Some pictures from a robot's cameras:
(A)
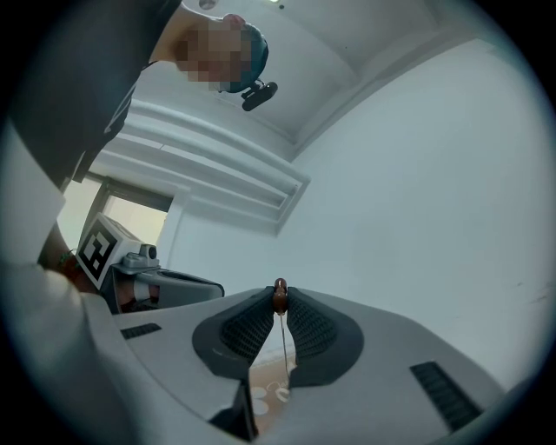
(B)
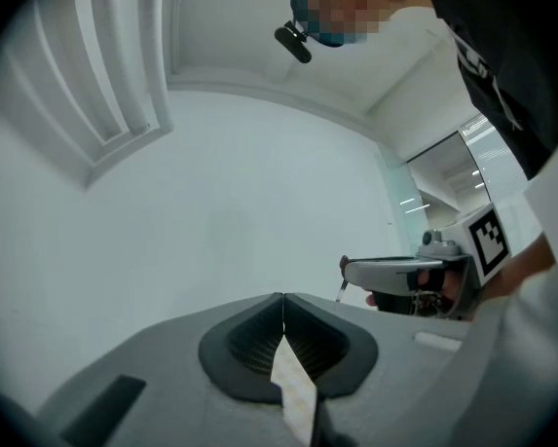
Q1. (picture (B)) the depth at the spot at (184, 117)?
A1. 78.6 centimetres

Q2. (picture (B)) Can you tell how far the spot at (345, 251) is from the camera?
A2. 91.7 centimetres

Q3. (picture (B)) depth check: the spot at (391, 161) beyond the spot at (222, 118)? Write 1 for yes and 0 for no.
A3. 1

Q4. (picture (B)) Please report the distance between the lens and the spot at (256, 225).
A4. 77.2 centimetres

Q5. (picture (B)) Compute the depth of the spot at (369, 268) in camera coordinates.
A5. 13.1 centimetres

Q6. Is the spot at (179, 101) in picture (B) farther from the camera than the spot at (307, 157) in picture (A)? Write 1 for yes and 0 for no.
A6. 0

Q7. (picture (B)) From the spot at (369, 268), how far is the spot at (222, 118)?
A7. 119.5 centimetres

